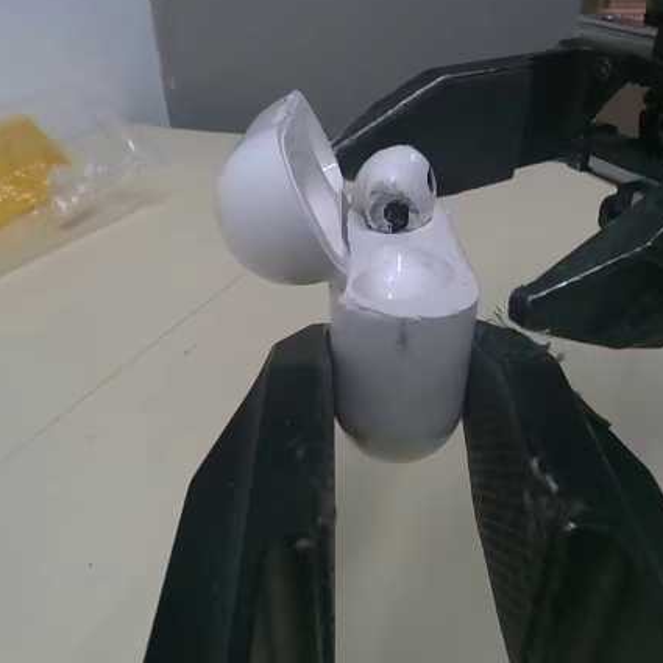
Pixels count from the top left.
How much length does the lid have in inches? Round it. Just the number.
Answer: 1
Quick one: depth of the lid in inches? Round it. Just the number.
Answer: 3
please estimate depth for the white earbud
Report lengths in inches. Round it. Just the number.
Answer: 3
